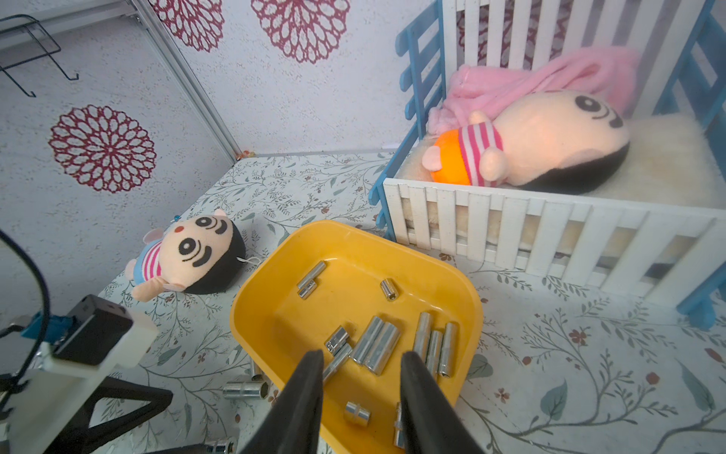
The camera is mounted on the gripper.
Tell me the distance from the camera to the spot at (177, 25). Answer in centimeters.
59.3 centimetres, roughly.

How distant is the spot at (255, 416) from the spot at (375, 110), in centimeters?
Straight line: 52.6 centimetres.

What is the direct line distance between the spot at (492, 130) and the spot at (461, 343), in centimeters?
Roughly 20.6 centimetres.

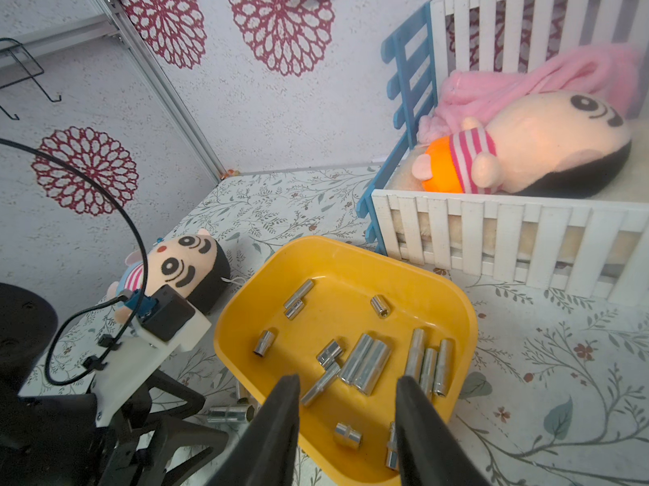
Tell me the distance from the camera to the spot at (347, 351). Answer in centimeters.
29.9 centimetres, roughly.

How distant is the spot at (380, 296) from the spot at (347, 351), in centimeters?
Straight line: 6.8 centimetres.

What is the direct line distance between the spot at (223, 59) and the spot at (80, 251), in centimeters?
Roughly 48.9 centimetres.

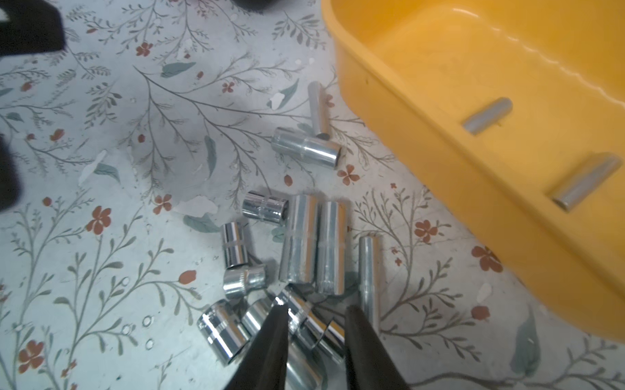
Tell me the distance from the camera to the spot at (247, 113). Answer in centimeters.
19.0 centimetres, roughly.

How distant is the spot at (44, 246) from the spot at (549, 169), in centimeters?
Straight line: 34.6 centimetres.

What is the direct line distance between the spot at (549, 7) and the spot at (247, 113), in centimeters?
Roughly 23.0 centimetres.

